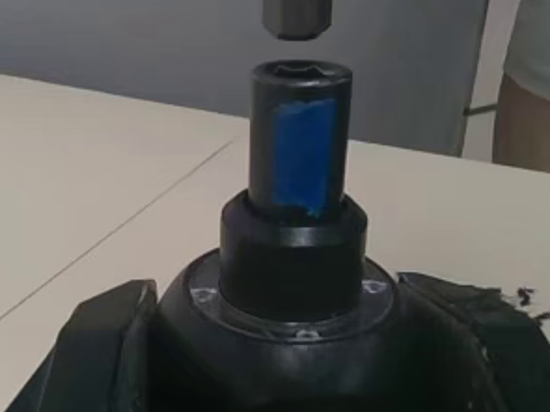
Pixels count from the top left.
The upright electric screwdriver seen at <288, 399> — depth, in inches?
2.9 in
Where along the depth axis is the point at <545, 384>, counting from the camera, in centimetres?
6.9 cm
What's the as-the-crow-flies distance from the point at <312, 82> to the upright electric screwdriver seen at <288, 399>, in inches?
1.3 in
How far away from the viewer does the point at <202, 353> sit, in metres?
0.078 m
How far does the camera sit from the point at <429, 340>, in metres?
0.083 m
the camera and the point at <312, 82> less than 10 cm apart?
Yes
